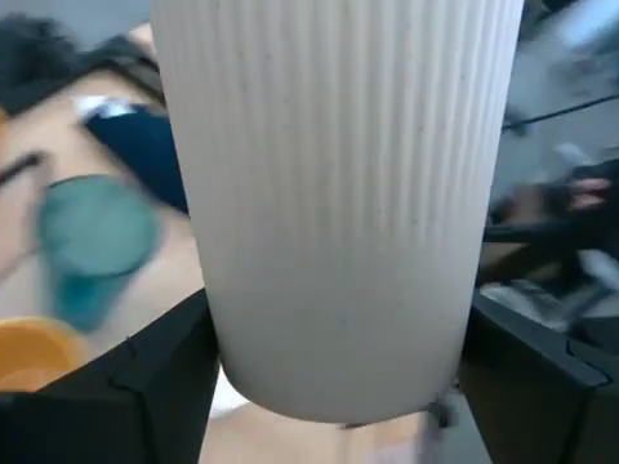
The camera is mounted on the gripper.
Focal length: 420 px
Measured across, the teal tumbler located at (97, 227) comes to 8 cm.
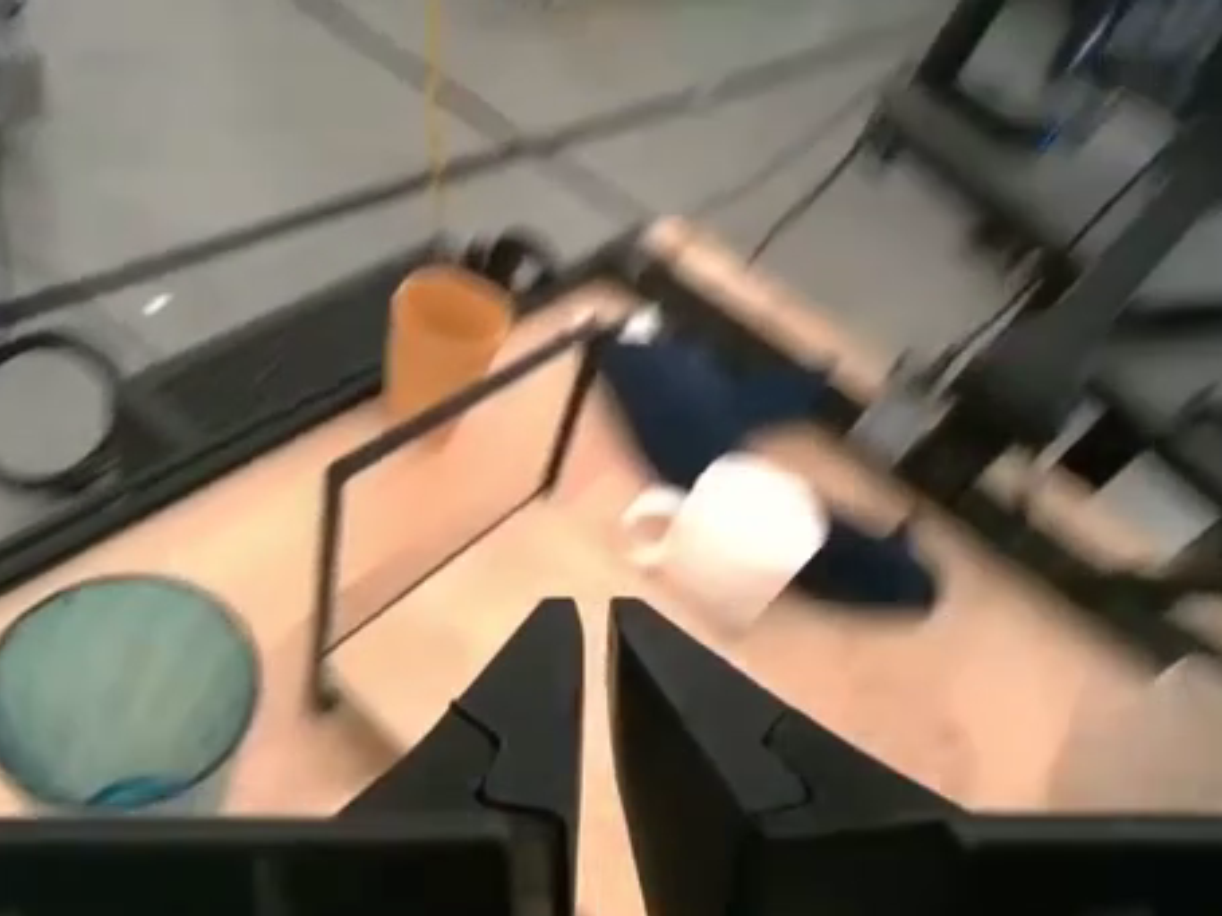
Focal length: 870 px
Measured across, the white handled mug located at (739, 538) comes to 11 cm.
